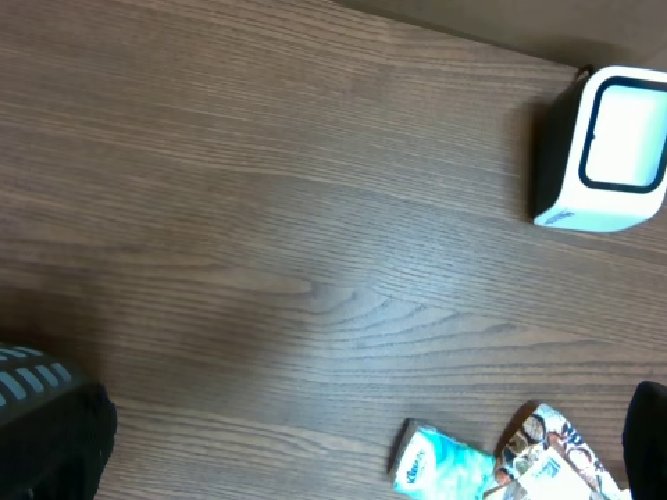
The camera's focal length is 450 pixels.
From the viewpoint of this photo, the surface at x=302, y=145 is 0.401 m away.
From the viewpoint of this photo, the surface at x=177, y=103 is 0.395 m away.
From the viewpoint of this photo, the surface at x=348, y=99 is 0.408 m away.
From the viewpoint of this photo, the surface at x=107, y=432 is 0.096 m away.
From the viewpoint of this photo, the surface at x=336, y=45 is 0.412 m away.
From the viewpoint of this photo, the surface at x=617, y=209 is 0.354 m away.
